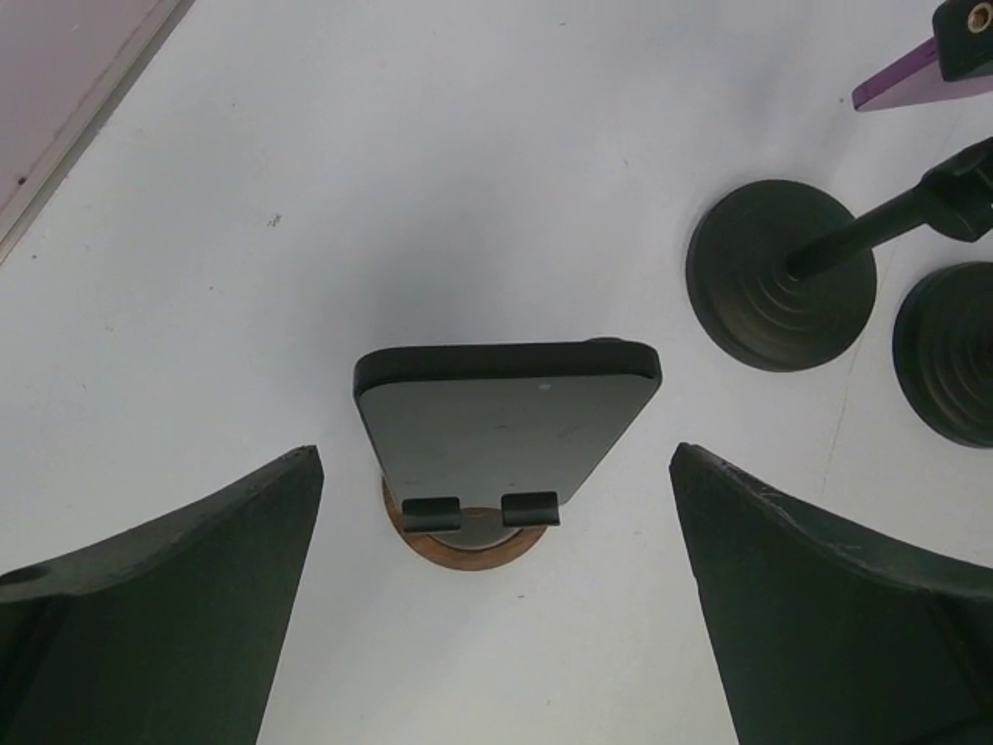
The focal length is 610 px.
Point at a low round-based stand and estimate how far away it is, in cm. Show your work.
Location: (942, 334)
Endpoints: (943, 269), (943, 435)
Span in the image = 435 − 269 = 166 px
True span ≈ 10.0 cm
Distance from the camera = focal length × true span / span in the image = 610 × 10.0 / 166 = 36.7 cm
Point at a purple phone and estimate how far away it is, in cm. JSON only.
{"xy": [911, 81], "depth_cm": 22.4}
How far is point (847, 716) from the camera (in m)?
0.08
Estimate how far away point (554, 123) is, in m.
0.36
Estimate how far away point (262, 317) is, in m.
0.33
